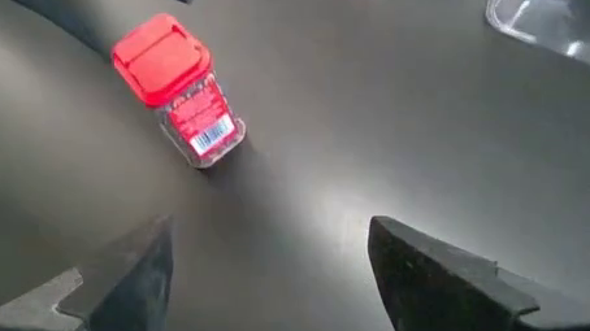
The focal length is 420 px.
Q: gripper aperture needed for the red-topped spice container?
A. 19 cm B. 41 cm C. 4 cm D. 9 cm
A: C
Q: Check the length of the red-topped spice container.
A. 5 cm B. 2 cm C. 21 cm D. 10 cm
A: D
Q: Find the depth of the red-topped spice container.
A. 25 cm B. 43 cm
A: A
